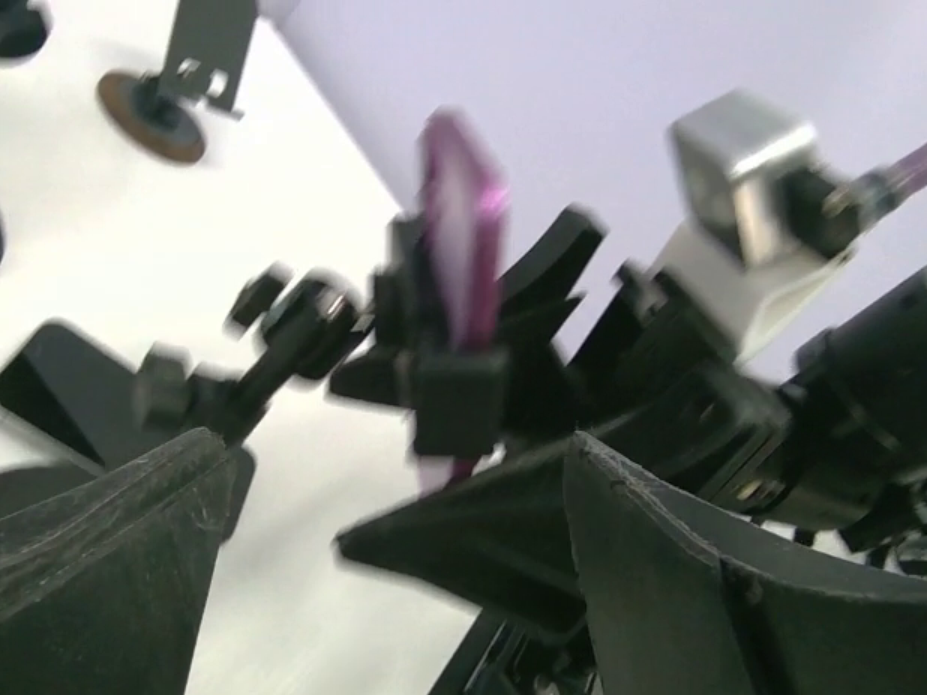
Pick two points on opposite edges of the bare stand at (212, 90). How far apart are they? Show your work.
Physical size ≈ 7.5 cm
Endpoints: (168, 46), (238, 116)
Size in pixels = sqrt((238 - 168)^2 + (116 - 46)^2) = 99 px
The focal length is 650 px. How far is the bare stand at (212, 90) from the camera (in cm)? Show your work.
Depth = focal length * physical size / size in pixels = 650 * 7.5 / 99 = 49.2 cm
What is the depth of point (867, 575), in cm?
6.8
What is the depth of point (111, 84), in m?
0.511
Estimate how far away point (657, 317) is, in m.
0.216
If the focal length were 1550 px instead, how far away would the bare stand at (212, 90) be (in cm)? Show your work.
Depth = focal length * physical size / size in pixels = 1550 * 7.5 / 99 = 117.4 cm
